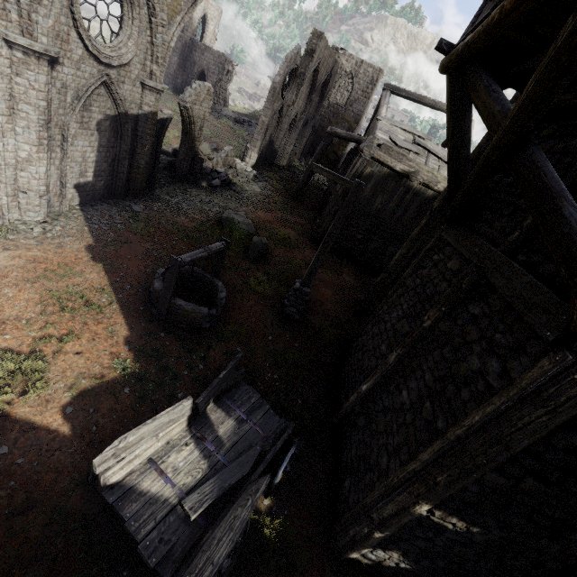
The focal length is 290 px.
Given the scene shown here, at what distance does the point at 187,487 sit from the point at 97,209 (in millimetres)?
9771

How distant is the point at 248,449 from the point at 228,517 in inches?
52.0

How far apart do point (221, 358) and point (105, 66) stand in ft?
29.7

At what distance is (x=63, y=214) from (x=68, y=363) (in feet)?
19.5

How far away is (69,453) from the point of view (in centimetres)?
475

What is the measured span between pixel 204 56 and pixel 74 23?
35.5m

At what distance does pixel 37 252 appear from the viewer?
25.1 ft

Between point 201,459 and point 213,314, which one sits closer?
point 201,459

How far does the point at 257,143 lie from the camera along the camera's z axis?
20.6 m

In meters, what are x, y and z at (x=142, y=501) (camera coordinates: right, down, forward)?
(-2.01, 2.94, 3.98)

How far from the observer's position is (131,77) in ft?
30.5

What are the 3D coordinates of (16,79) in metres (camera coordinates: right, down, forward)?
(-6.26, -4.80, 6.64)

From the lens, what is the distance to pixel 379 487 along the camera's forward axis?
4.69 metres

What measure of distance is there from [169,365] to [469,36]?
8.29 m

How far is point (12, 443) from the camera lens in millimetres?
4559

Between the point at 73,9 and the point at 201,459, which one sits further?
the point at 73,9

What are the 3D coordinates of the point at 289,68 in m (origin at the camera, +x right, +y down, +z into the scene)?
(0.09, -14.47, 19.02)

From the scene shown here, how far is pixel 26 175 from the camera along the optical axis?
7828 mm

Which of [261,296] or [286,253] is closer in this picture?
[261,296]

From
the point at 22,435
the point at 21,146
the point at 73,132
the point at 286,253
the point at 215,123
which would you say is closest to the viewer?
the point at 22,435

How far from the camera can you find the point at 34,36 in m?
6.44

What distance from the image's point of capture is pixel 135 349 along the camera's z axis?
667 cm

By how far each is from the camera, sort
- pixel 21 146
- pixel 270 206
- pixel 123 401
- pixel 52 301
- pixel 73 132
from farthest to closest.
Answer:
pixel 270 206, pixel 73 132, pixel 21 146, pixel 52 301, pixel 123 401
